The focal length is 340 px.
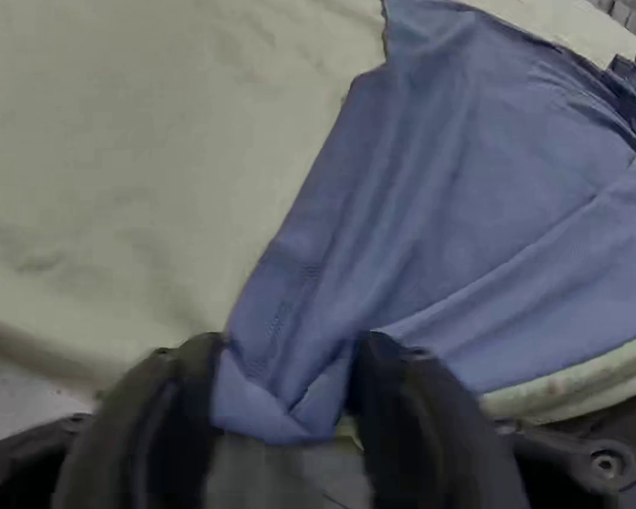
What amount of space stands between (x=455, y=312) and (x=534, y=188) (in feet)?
0.324

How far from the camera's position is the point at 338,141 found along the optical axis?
172 millimetres

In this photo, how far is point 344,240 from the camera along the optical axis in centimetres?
14.4

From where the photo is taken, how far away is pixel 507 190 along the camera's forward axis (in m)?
0.179

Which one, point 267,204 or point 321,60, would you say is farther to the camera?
point 321,60

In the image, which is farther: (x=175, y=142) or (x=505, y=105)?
(x=505, y=105)

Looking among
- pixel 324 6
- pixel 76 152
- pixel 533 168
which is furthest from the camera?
pixel 324 6

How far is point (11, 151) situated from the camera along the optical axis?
140mm

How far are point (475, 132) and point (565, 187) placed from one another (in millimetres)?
73

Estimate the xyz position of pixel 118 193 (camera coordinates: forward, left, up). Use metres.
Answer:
(0.142, 0.095, 0.026)

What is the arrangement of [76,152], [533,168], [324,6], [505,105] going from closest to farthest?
[76,152] → [533,168] → [505,105] → [324,6]

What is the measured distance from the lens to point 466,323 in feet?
0.495

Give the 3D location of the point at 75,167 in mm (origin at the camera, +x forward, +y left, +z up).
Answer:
(144, 126, 40)

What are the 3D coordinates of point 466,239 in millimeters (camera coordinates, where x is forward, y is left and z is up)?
(156, -71, 5)

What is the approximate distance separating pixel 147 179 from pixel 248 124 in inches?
2.47

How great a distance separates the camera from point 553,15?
1.476 ft

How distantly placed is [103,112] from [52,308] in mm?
120

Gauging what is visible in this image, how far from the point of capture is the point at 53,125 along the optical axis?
0.153 metres

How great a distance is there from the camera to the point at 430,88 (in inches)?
8.26

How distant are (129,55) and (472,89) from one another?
0.263m

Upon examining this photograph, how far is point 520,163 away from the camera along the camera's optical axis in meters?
0.192

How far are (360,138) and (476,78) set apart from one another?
144 mm

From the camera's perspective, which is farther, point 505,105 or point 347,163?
point 505,105
